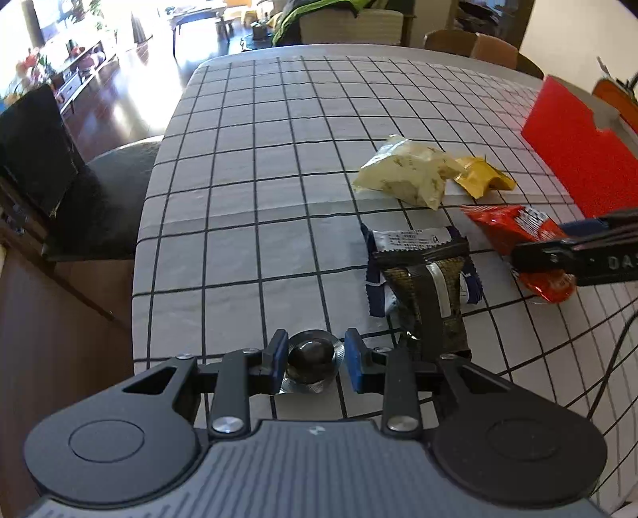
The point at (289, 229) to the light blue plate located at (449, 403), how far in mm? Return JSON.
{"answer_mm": null}

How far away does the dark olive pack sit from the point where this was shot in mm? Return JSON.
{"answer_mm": 142}

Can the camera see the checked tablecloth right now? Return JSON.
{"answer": true}

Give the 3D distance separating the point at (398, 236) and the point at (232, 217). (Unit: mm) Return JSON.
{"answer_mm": 122}

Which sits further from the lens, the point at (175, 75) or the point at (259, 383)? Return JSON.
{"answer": "point at (175, 75)"}

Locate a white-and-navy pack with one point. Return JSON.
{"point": [407, 239]}

